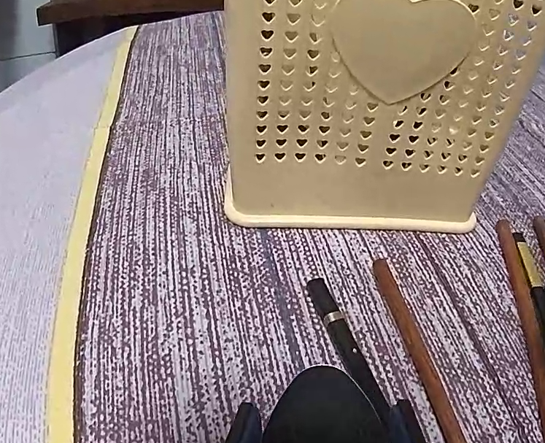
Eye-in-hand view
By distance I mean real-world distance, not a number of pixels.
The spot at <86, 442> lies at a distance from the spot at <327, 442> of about 8.7 centimetres.
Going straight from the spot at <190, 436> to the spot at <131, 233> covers 10.8 centimetres.
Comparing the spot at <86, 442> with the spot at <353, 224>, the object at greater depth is the spot at <353, 224>.
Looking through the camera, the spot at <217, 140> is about 27.9 centimetres away.
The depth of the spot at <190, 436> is 13.6 centimetres.
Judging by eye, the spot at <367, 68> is 16.5 centimetres from the camera.
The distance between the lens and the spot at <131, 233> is 21.2 centimetres.
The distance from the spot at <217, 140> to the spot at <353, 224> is 11.0 centimetres.
